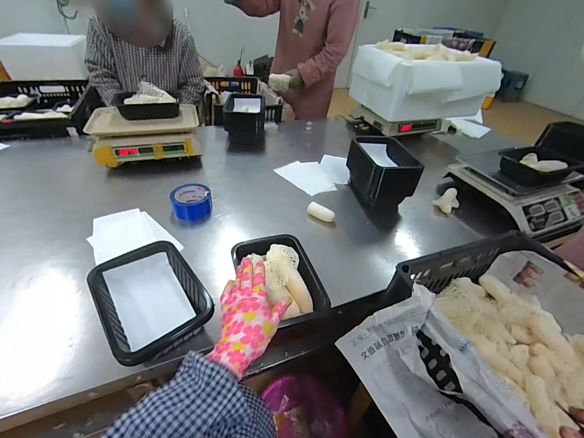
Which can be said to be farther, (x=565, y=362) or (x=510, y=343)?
(x=510, y=343)

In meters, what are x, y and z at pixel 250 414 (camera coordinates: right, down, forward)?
(-0.076, 0.354, 0.499)

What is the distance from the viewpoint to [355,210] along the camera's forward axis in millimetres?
840

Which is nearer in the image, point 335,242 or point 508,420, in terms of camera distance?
point 508,420

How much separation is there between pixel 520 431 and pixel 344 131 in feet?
4.414

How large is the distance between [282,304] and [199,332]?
7.19 inches

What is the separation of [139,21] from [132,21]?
29 mm

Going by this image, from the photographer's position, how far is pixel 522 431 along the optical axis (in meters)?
0.335

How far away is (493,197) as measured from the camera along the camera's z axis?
83.3cm

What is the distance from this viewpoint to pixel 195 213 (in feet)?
2.464

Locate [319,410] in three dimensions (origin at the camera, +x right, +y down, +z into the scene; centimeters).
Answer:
(8.9, 60.6, 87.2)

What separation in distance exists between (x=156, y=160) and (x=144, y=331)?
626 mm

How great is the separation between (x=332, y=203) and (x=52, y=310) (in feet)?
2.540

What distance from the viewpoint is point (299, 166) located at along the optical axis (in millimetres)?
1024

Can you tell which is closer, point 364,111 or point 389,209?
point 389,209

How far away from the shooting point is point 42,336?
659 millimetres

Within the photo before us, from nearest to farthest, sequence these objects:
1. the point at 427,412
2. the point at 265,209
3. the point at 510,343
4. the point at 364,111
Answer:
the point at 427,412
the point at 510,343
the point at 265,209
the point at 364,111

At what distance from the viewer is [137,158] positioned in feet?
2.940

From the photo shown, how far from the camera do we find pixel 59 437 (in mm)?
520

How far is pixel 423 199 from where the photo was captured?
926 mm

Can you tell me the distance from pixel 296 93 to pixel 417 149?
0.729m

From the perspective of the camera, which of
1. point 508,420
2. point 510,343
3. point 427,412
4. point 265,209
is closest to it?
point 508,420

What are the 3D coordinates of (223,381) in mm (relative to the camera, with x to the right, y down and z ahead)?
(-80, 190, 322)
